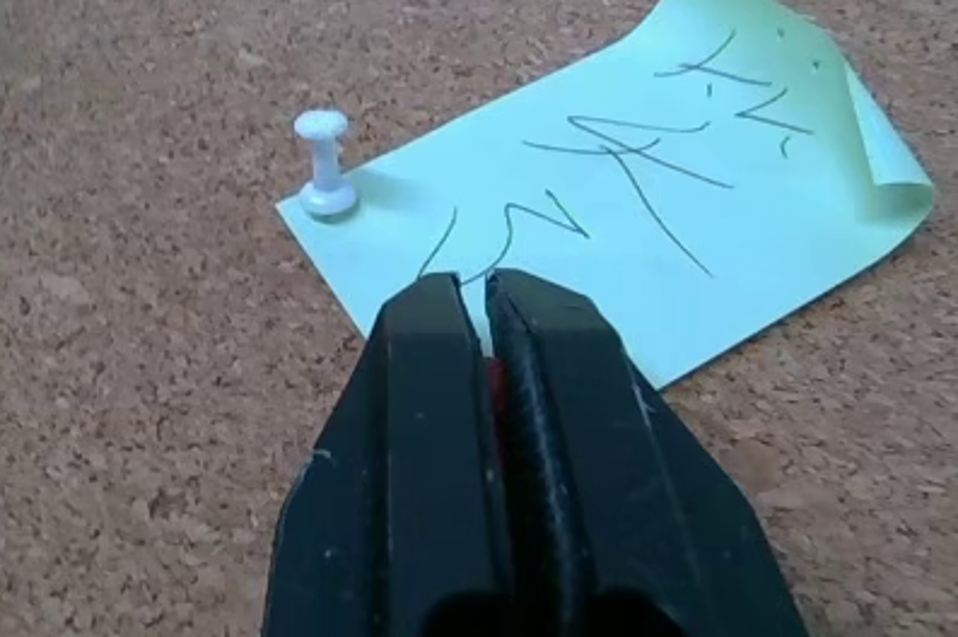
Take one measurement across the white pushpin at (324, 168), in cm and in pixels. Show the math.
True span ≈ 1.5 cm
Opposite edges: (320, 109), (328, 219)
Span in pixels = √((328 - 320)² + (219 - 109)²) = 110 px
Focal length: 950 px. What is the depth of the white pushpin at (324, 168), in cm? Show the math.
Distance = focal length · true span / span in pixels = 950 · 1.5 / 110 = 13.0 cm
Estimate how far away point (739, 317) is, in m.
0.110
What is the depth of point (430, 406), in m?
0.071
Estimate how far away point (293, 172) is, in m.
0.134
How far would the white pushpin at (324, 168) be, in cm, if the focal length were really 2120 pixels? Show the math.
Distance = focal length · true span / span in pixels = 2120 · 1.5 / 110 = 28.9 cm
